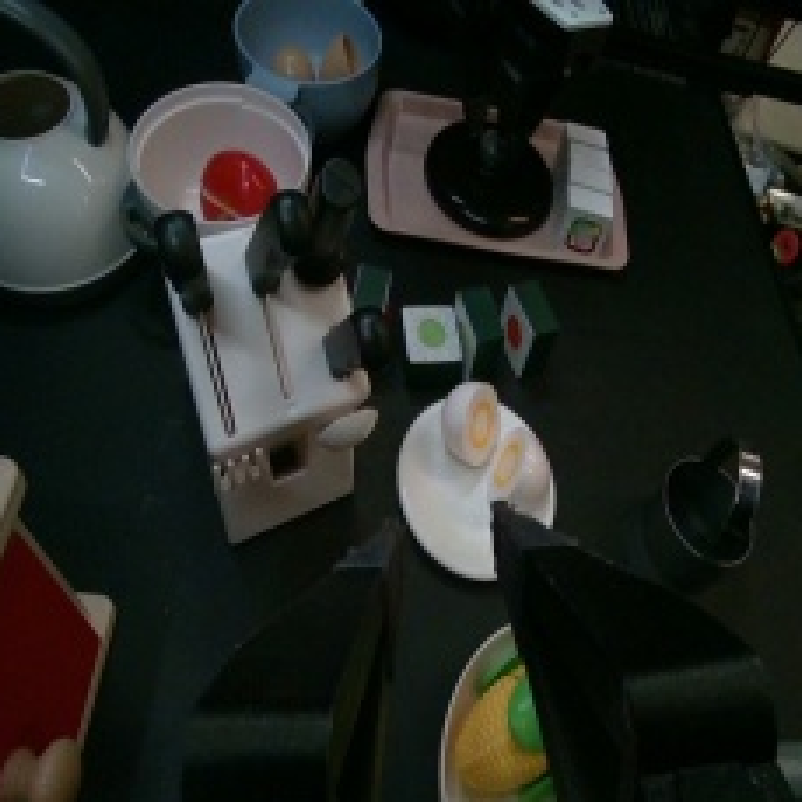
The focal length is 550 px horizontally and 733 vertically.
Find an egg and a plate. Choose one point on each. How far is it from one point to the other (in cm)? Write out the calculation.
Egg: at (471, 415), depth ≈ 33.2 cm
Plate: at (446, 506), depth ≈ 33.7 cm
Offset across the image ≈ 4.4 cm
Depth offset = 33.7 - 33.2 = 0.5 cm
Distance = sqrt(offset across the image^2 + depth offset^2) = sqrt(4.4^2 + 0.5^2) = 4.4 cm
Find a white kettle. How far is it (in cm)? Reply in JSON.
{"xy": [61, 176], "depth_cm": 34.3}
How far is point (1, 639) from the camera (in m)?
0.189
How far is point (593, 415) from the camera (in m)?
0.398
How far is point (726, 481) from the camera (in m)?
0.316
